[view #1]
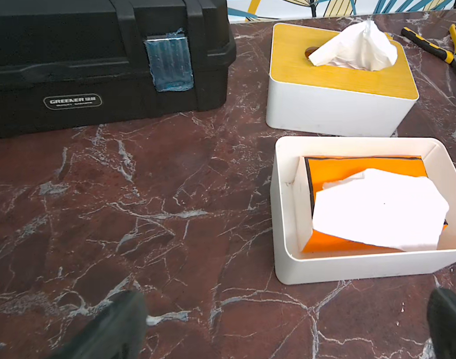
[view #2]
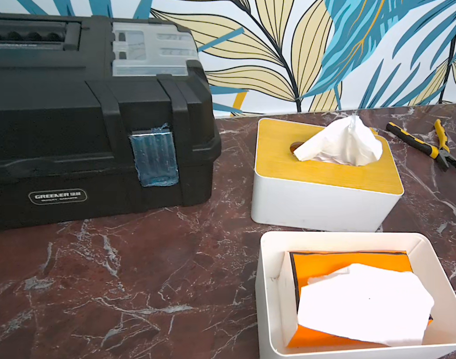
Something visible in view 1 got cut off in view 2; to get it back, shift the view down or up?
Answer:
Down.
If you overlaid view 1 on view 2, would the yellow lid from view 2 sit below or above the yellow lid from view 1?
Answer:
Below.
